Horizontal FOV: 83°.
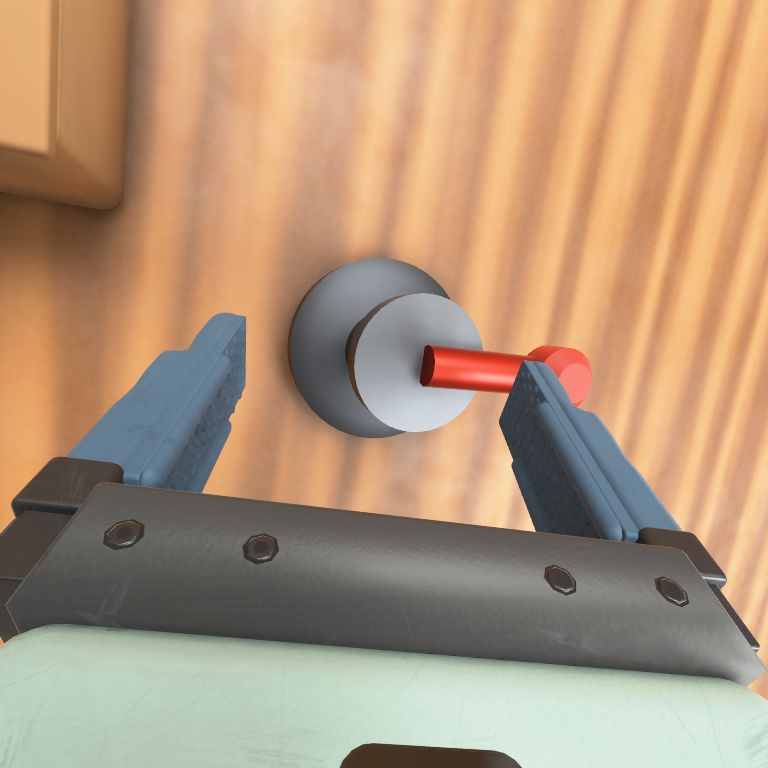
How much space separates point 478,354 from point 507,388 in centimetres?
2.1

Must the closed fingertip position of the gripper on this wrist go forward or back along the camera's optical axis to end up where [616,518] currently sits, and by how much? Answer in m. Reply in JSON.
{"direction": "back", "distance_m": 0.062}

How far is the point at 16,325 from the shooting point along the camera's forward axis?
19.8cm

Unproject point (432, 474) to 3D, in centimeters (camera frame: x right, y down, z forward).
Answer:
(3.2, 5.9, 27.9)

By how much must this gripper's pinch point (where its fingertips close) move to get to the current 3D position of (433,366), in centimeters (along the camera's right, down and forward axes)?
(2.1, -0.3, 2.0)

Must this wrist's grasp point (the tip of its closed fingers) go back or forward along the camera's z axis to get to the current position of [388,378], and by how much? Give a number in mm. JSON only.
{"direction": "forward", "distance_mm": 28}

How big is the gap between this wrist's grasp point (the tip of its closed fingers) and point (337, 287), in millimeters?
85

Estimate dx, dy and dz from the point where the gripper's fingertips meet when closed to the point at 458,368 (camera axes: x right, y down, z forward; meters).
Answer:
(0.031, -0.002, 0.023)

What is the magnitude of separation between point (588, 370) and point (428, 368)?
0.238 ft

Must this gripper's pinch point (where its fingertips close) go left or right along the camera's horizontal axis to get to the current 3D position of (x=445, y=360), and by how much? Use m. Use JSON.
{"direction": "right", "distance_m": 0.026}

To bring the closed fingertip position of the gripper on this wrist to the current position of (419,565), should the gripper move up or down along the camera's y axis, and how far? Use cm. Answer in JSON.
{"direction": "down", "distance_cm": 3.0}

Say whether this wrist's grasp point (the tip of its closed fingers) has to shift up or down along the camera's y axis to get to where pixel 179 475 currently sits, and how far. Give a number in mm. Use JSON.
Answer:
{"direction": "down", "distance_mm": 25}

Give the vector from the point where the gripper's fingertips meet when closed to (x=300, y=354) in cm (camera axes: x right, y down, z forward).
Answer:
(-4.3, -1.1, 6.9)

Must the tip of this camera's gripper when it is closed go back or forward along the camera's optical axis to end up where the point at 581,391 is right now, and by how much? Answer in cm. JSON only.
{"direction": "forward", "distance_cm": 3.7}

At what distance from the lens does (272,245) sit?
225 mm

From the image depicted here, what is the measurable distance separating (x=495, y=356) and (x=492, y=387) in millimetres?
13

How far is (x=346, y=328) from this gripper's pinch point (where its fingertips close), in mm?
78

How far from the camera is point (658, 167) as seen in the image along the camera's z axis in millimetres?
292

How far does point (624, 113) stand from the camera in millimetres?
277

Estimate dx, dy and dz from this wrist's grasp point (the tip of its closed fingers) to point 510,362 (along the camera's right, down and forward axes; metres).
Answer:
(0.056, -0.005, 0.033)
